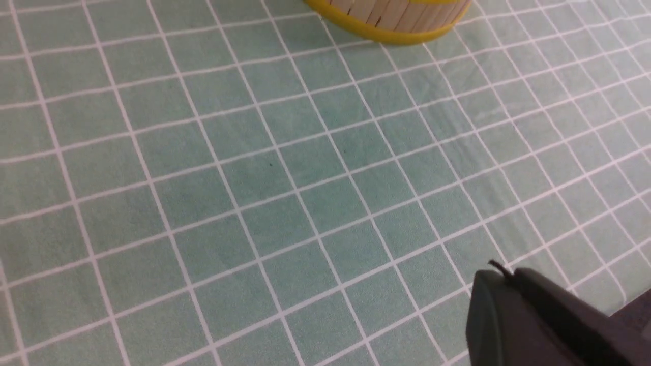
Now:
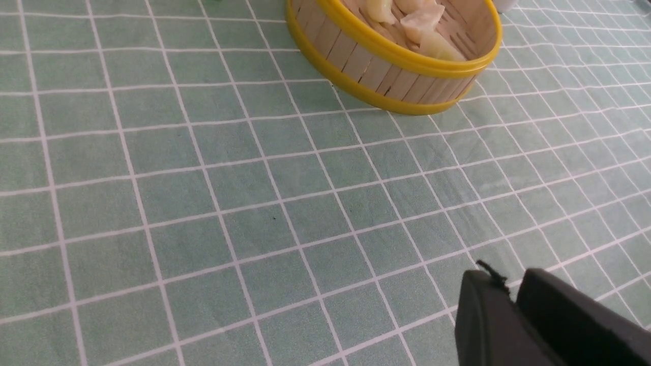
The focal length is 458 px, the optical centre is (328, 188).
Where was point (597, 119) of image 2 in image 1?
[603, 33]
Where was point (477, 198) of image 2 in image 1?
[471, 129]
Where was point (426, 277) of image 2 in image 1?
[420, 211]
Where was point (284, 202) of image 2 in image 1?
[279, 148]
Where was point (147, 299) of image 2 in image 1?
[159, 248]
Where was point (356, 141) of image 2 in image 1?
[348, 79]
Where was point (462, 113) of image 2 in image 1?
[458, 38]
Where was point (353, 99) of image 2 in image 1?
[343, 32]
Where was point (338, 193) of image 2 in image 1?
[332, 134]
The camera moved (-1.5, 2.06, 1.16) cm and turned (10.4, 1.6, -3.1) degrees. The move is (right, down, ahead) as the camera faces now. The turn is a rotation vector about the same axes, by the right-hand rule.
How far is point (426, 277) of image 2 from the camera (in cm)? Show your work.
In image 1: (420, 211)
Lens distortion: small
Corrected for the turn = (420, 211) rotated by (-10.4, -1.6, 3.1) degrees = (405, 300)
Parallax in y = 300 - 277 = 23 px
Pixels from centre = 300 - 188 = 112 px
Depth = (focal length * move down - pixels from centre * move ahead) / parallax = (458 * 2.06 - 112 * 1.16) / 23 = (943.48 - 129.92) / 23 = 813.56 / 23 = 35.4 cm
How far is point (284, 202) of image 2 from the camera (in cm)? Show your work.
In image 1: (279, 148)
Lens distortion: small
Corrected for the turn = (279, 148) rotated by (-10.4, -1.6, 3.1) degrees = (266, 228)
Parallax in y = 228 - 202 = 26 px
Pixels from centre = 228 - 188 = 40 px
Depth = (focal length * move down - pixels from centre * move ahead) / parallax = (458 * 2.06 - 40 * 1.16) / 26 = (943.48 - 46.4) / 26 = 897.08 / 26 = 34.5 cm
